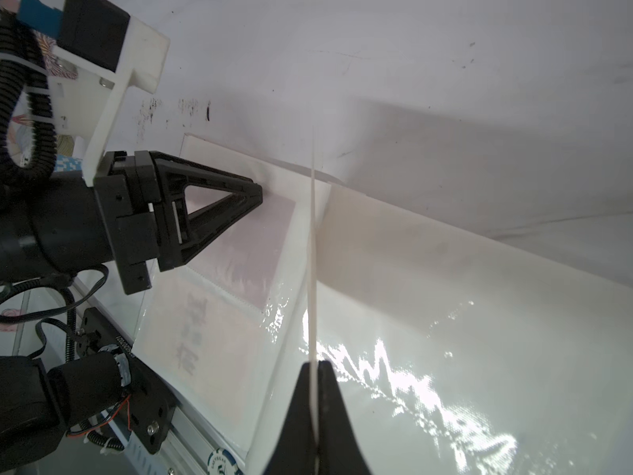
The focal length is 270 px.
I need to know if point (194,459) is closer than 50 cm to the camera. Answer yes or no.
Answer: yes
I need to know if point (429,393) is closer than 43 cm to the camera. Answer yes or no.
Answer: yes
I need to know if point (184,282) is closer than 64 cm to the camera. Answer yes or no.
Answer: yes
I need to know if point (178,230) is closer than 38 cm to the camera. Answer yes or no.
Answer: yes
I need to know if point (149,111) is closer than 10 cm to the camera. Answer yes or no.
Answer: no
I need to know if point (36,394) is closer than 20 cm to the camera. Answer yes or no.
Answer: no
